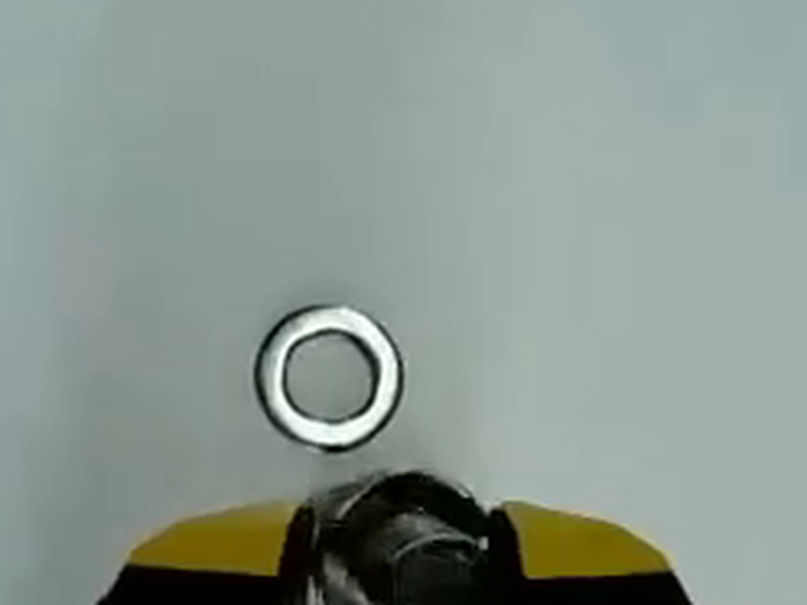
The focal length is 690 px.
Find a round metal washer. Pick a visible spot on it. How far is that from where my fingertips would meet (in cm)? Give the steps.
Where the fingertips would meet: pixel (425, 489), depth ≈ 12.8 cm
Round metal washer: pixel (343, 323), depth ≈ 17.1 cm
Ahead = object depth - fingertip depth = 17.1 - 12.8 = 4.3 cm
Right of the fingertips ≈ -1.8 cm
Down from the fingertips ≈ -2.7 cm
Distance = √(ahead² + right² + down²) = √(4.3² + (-1.8)² + (-2.7)²) = 5.4 cm
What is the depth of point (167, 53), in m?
0.193
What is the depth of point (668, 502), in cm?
16.8
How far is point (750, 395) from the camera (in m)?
0.183
